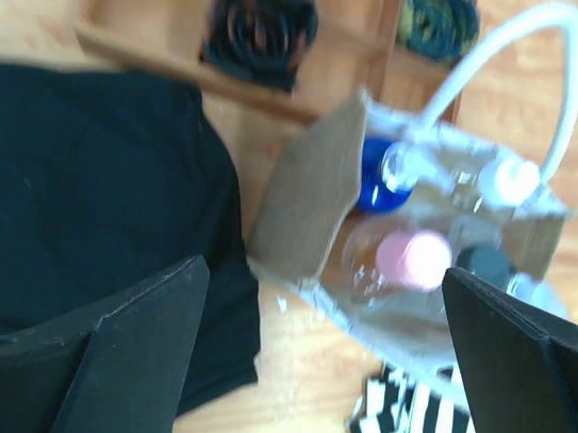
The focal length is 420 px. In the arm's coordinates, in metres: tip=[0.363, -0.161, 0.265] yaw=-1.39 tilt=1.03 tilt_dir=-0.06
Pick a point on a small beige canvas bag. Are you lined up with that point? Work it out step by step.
Small beige canvas bag: pixel (309, 197)
Going straight down, the gripper lands at: (230, 267)
Error right in the picture ≈ 0.049 m
Error up in the picture ≈ 0.054 m
Picture right, in the arm's axes = (cos(yaw), sin(yaw)) = (cos(-1.39), sin(-1.39)) = (0.180, -0.984)
Picture up, in the arm's axes = (-sin(yaw), cos(yaw)) = (0.984, 0.180)
Move = error right * picture right + error up * picture up = 0.049 * (0.180, -0.984) + 0.054 * (0.984, 0.180) = (0.062, -0.038) m
Goal = tip + move = (0.363, -0.161) + (0.062, -0.038) = (0.425, -0.199) m
Distance to move = sqrt(0.062^2 + (-0.038)^2) = 0.073 m
Lined up (within 0.02 m)? 0.073 >= 0.02, so no
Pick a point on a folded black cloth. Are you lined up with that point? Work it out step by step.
Folded black cloth: pixel (83, 195)
Going straight down, the gripper lands at: (230, 267)
Error right in the picture ≈ -0.114 m
Error up in the picture ≈ 0.052 m
Picture right, in the arm's axes = (cos(yaw), sin(yaw)) = (cos(-1.39), sin(-1.39)) = (0.180, -0.984)
Picture up, in the arm's axes = (-sin(yaw), cos(yaw)) = (0.984, 0.180)
Move = error right * picture right + error up * picture up = -0.114 * (0.180, -0.984) + 0.052 * (0.984, 0.180) = (0.031, 0.122) m
Goal = tip + move = (0.363, -0.161) + (0.031, 0.122) = (0.394, -0.039) m
Distance to move = sqrt(0.031^2 + 0.122^2) = 0.126 m
Lined up (within 0.02 m)? 0.126 >= 0.02, so no
